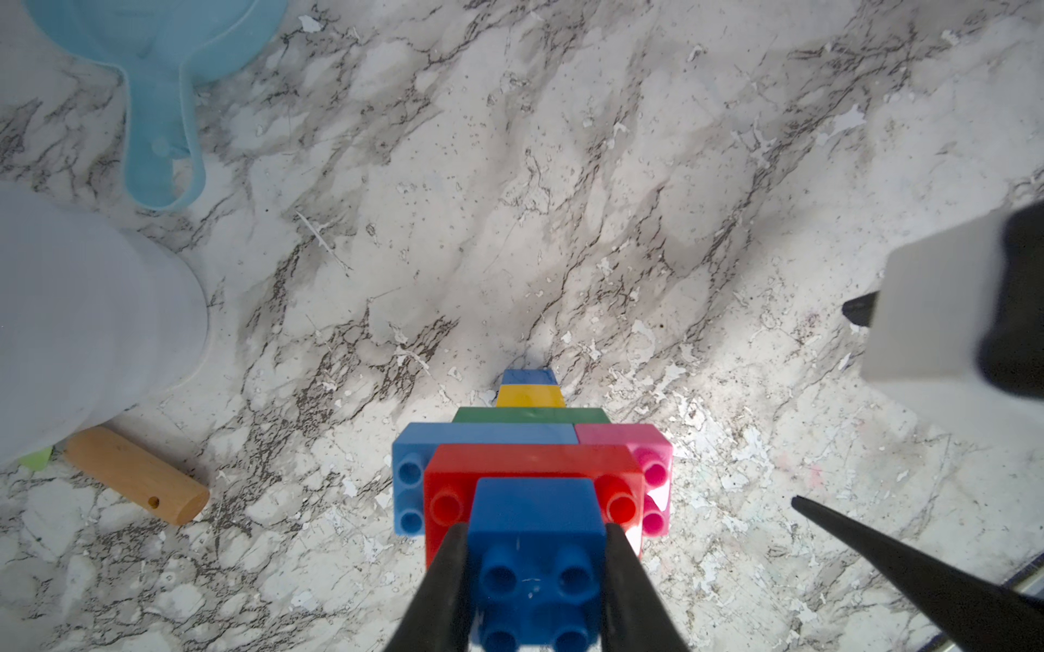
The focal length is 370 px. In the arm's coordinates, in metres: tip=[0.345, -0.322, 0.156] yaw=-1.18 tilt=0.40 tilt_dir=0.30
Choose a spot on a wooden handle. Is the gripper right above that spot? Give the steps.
Wooden handle: at (138, 477)
Where the gripper would land: (526, 539)
Offset right in the image ≈ -0.224 m
Offset up in the image ≈ -0.037 m (measured in the arm's xy plane; from this camera angle, the point appears above the landing spot)
Image right, in the arm's axes = (cos(yaw), sin(yaw)) = (cos(-1.18), sin(-1.18)) = (0.381, -0.925)
Image up, in the arm's axes = (-sin(yaw), cos(yaw)) = (0.925, 0.381)
Move = offset right × image right + offset up × image up = -0.224 × (0.381, -0.925) + (-0.037) × (0.925, 0.381) = (-0.120, 0.193) m
Target = tip + move = (0.345, -0.322) + (-0.120, 0.193) = (0.225, -0.129) m
Distance to move = √((-0.120)² + 0.193²) = 0.227 m
Lined up (within 0.02 m)? 0.227 ≥ 0.02, so no
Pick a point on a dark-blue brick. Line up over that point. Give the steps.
Dark-blue brick: at (536, 570)
Where the gripper would land: (526, 539)
Offset right in the image ≈ 0.001 m
Offset up in the image ≈ 0.008 m (measured in the arm's xy plane; from this camera angle, the point appears below the landing spot)
Image right, in the arm's axes = (cos(yaw), sin(yaw)) = (cos(-1.18), sin(-1.18)) = (0.381, -0.925)
Image up, in the arm's axes = (-sin(yaw), cos(yaw)) = (0.925, 0.381)
Move = offset right × image right + offset up × image up = 0.001 × (0.381, -0.925) + 0.008 × (0.925, 0.381) = (0.008, 0.002) m
Target = tip + move = (0.345, -0.322) + (0.008, 0.002) = (0.353, -0.320) m
Distance to move = √(0.008² + 0.002²) = 0.008 m
Lined up before moving (within 0.02 m)? 0.008 < 0.02, so yes
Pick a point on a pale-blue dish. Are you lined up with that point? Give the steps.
Pale-blue dish: at (152, 50)
Where the gripper would land: (526, 539)
Offset right in the image ≈ -0.202 m
Offset up in the image ≈ 0.189 m
Image right, in the arm's axes = (cos(yaw), sin(yaw)) = (cos(-1.18), sin(-1.18)) = (0.381, -0.925)
Image up, in the arm's axes = (-sin(yaw), cos(yaw)) = (0.925, 0.381)
Move = offset right × image right + offset up × image up = -0.202 × (0.381, -0.925) + 0.189 × (0.925, 0.381) = (0.098, 0.259) m
Target = tip + move = (0.345, -0.322) + (0.098, 0.259) = (0.443, -0.063) m
Distance to move = √(0.098² + 0.259²) = 0.277 m
Lined up (within 0.02 m)? 0.277 ≥ 0.02, so no
